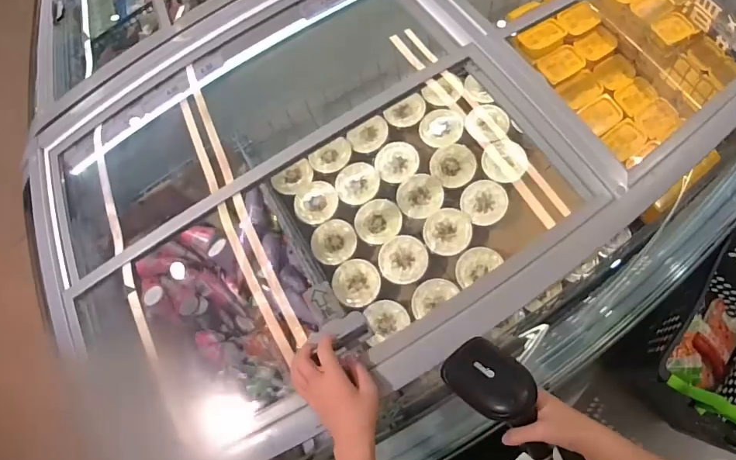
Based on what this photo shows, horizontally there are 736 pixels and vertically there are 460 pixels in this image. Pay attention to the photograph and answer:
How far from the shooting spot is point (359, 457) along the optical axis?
46.8cm

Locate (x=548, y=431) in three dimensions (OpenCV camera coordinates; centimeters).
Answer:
(17.1, 20.6, 41.9)

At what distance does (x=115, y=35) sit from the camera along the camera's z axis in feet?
4.321

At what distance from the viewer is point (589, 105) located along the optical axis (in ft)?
3.453

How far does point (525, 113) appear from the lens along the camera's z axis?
25.33 inches

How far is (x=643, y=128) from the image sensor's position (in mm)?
1006

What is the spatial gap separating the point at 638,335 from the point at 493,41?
0.871 metres

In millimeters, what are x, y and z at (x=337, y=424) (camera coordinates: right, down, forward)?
(-37, 213, 489)

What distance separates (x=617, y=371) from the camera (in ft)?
3.794

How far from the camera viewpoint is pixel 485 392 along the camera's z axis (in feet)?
1.447

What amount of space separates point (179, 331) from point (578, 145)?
2.776 feet

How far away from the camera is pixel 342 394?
19.45 inches

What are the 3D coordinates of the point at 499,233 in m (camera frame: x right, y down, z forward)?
(0.298, 0.013, 1.063)

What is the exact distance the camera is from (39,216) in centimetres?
72.5
